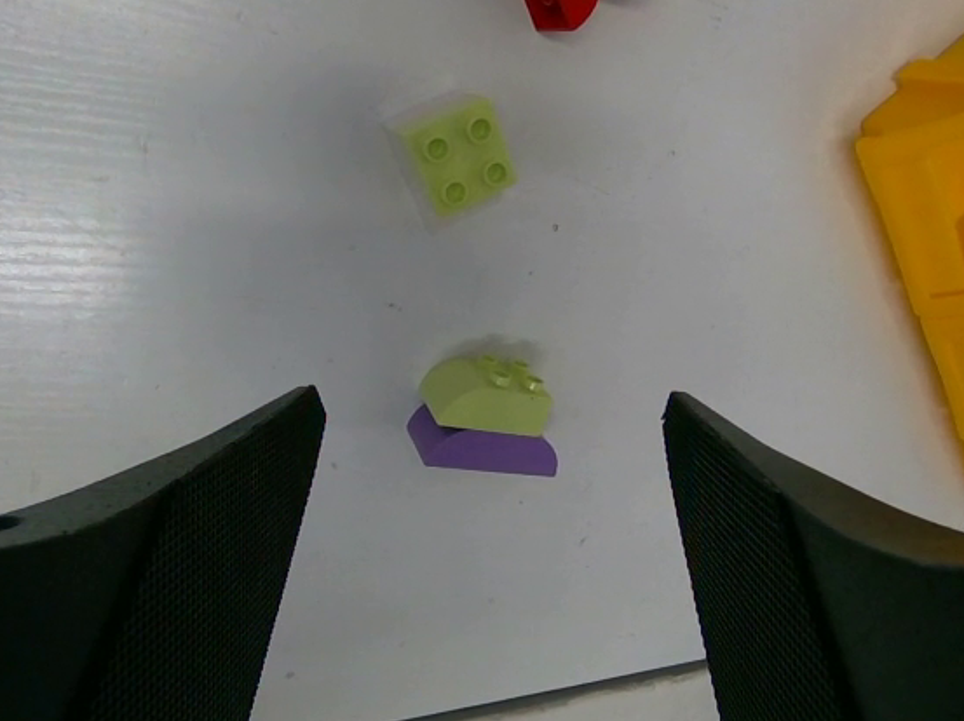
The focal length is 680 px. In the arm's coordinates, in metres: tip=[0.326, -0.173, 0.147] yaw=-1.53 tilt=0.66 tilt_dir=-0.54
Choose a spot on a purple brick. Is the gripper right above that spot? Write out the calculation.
Purple brick: at (443, 448)
Spot straight below the gripper: (368, 251)
Offset right in the image ≈ 0.020 m
Offset up in the image ≈ -0.078 m
Image right, in the arm's axes = (cos(yaw), sin(yaw)) = (cos(-1.53), sin(-1.53)) = (0.041, -0.999)
Image up, in the arm's axes = (-sin(yaw), cos(yaw)) = (0.999, 0.041)
Move = offset right × image right + offset up × image up = 0.020 × (0.041, -0.999) + (-0.078) × (0.999, 0.041) = (-0.077, -0.023) m
New position = tip + move = (0.326, -0.173) + (-0.077, -0.023) = (0.249, -0.196) m
Distance to move = √((-0.077)² + (-0.023)²) = 0.080 m
Lined up (within 0.02 m)? 0.080 ≥ 0.02, so no
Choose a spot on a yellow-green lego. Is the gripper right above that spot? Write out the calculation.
Yellow-green lego: at (487, 392)
Spot straight below the gripper: (368, 251)
Offset right in the image ≈ 0.039 m
Offset up in the image ≈ -0.056 m
Image right, in the arm's axes = (cos(yaw), sin(yaw)) = (cos(-1.53), sin(-1.53)) = (0.041, -0.999)
Image up, in the arm's axes = (-sin(yaw), cos(yaw)) = (0.999, 0.041)
Move = offset right × image right + offset up × image up = 0.039 × (0.041, -0.999) + (-0.056) × (0.999, 0.041) = (-0.054, -0.041) m
New position = tip + move = (0.326, -0.173) + (-0.054, -0.041) = (0.272, -0.214) m
Distance to move = √((-0.054)² + (-0.041)²) = 0.068 m
Lined up (within 0.02 m)? 0.068 ≥ 0.02, so no
